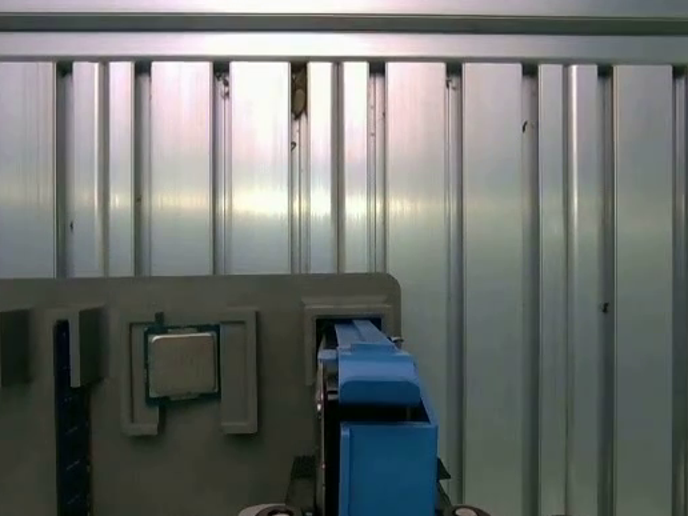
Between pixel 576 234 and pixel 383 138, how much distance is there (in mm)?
113

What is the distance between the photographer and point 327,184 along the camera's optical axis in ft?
0.897

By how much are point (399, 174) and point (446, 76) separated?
57 millimetres

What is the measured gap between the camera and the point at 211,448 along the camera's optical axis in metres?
0.257

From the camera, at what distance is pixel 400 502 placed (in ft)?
0.361

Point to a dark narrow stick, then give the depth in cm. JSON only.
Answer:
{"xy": [63, 444], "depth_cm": 23.4}

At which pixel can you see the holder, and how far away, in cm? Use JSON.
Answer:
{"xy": [26, 483], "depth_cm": 25.3}

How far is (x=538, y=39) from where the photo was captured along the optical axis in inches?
11.02

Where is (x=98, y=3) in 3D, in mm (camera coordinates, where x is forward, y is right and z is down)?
(269, -126, -130)

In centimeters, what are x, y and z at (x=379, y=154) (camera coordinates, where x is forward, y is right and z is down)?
(27.6, 1.8, -5.4)

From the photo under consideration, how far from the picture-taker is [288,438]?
0.258 m

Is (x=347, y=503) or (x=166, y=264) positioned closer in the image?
(x=347, y=503)

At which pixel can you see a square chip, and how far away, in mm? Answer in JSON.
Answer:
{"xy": [184, 362], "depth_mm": 249}

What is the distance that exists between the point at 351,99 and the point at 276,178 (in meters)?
0.056

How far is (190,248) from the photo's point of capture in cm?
26.9

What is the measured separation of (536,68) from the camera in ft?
0.930

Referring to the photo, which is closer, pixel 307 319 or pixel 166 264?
pixel 307 319

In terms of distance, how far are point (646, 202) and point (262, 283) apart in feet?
0.673

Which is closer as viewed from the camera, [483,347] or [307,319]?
[307,319]

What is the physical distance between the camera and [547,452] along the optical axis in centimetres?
27.4
